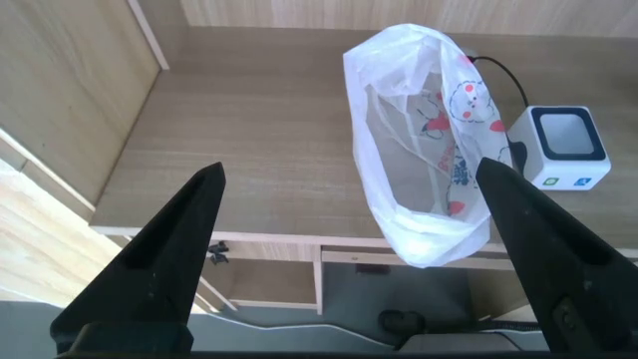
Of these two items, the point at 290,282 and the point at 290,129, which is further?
the point at 290,282

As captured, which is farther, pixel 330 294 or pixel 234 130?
pixel 330 294

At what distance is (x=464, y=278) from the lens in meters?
1.13

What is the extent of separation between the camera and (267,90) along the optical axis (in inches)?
23.57

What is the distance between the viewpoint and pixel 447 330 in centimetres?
104.3

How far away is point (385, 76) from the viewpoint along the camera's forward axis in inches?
21.45

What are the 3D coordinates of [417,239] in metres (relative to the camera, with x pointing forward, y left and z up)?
(0.376, -0.114, -0.059)

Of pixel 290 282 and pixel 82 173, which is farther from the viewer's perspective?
pixel 290 282

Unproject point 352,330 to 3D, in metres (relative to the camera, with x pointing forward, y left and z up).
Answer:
(1.046, -0.114, -0.448)

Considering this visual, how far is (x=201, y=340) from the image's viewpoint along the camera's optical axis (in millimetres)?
1040

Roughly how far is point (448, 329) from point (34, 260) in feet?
3.55

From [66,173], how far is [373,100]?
0.45 meters

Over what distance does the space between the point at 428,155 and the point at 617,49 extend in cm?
51.3

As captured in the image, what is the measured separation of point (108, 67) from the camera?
488mm

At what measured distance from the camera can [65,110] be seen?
0.42m

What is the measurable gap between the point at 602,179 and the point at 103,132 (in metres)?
0.75

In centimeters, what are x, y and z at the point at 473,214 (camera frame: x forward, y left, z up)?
(40.9, -19.3, -3.3)

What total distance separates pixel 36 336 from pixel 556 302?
4.734 feet

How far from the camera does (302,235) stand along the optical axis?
445mm

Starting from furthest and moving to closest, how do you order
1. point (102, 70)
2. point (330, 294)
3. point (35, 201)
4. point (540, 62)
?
point (330, 294) → point (540, 62) → point (102, 70) → point (35, 201)

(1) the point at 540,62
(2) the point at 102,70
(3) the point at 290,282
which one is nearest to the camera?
(2) the point at 102,70

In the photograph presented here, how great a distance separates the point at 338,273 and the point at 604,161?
2.729 feet

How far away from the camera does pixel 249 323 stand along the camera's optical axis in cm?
106.1
